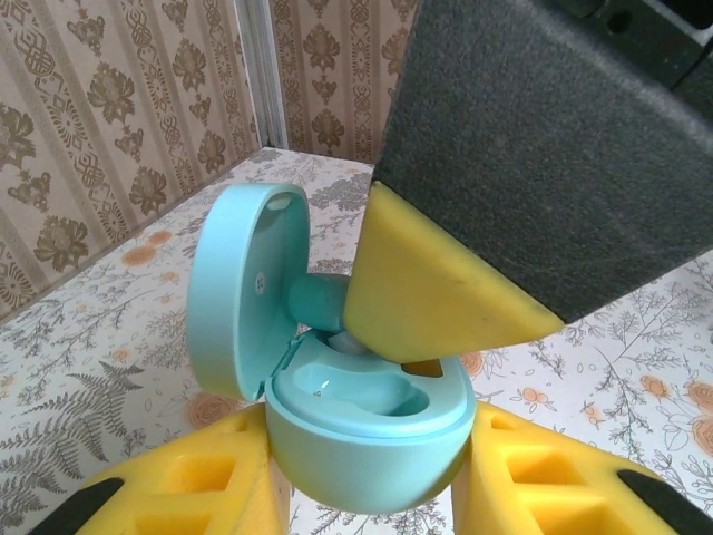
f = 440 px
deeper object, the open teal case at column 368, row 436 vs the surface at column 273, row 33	The surface at column 273, row 33
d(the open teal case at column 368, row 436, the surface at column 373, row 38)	70.9 centimeters
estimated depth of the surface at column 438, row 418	6.8 centimeters
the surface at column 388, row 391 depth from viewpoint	8.4 centimeters
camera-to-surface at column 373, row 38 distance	66.4 centimeters
